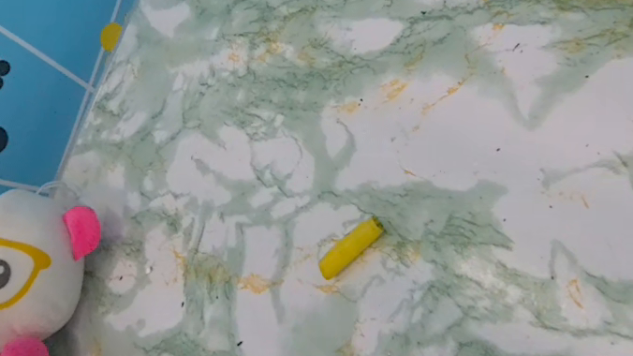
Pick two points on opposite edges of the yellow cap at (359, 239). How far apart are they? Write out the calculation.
True size ≈ 4.2 cm
Edges: (321, 272), (381, 222)
Size in pixels = √((381 − 321)² + (272 − 222)²) = 78 px
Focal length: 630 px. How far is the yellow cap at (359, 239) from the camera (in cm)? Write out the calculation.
Distance = focal length × true size / size in pixels = 630 × 4.2 / 78 = 33.9 cm
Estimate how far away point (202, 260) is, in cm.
41.8
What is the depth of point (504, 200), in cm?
30.8
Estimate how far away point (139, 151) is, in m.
0.50
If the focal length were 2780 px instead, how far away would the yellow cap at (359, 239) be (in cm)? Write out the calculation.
Distance = focal length × true size / size in pixels = 2780 × 4.2 / 78 = 149.7 cm
